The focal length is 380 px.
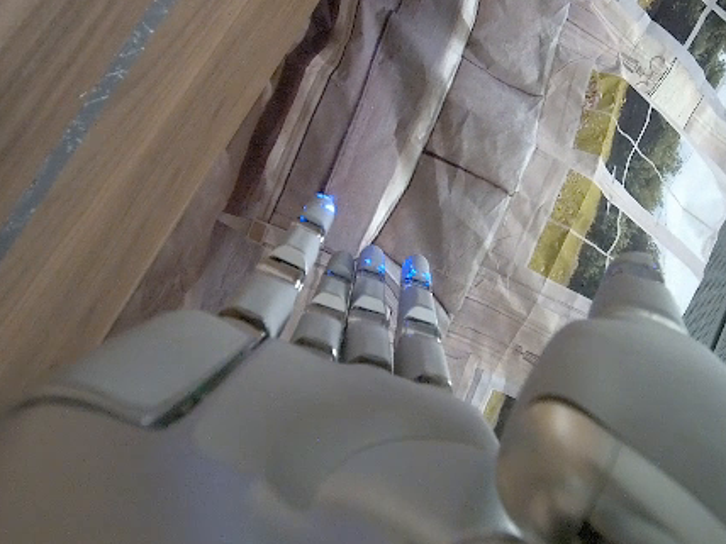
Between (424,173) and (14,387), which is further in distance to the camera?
(424,173)

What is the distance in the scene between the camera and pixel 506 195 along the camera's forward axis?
536mm

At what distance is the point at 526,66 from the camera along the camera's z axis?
593 mm

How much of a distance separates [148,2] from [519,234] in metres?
0.472

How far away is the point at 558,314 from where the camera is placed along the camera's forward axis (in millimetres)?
536

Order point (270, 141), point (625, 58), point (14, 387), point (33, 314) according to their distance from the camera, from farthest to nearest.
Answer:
point (625, 58) → point (270, 141) → point (14, 387) → point (33, 314)

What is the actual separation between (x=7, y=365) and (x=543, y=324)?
0.597 metres

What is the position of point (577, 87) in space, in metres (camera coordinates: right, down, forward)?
(0.347, -0.275, 0.576)

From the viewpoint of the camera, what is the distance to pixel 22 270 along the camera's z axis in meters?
0.309

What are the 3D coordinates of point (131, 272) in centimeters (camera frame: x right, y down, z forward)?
(-26.4, 0.1, 47.6)

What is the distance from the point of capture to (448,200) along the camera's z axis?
0.550m

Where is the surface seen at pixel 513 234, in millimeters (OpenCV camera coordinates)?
(224, -51, 540)

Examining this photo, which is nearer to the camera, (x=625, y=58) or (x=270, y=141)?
(x=270, y=141)

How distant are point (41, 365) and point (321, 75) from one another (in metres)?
0.437

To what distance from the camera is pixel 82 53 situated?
248mm

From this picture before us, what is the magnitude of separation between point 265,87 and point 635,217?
23.46 inches

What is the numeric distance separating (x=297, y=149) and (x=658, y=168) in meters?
0.607

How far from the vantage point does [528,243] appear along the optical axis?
1.761ft

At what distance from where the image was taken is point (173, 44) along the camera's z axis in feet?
1.039

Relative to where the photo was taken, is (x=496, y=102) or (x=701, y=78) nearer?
(x=496, y=102)

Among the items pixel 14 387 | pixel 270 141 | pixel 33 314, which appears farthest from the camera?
pixel 270 141

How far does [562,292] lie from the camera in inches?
21.06

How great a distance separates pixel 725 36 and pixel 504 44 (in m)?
0.454
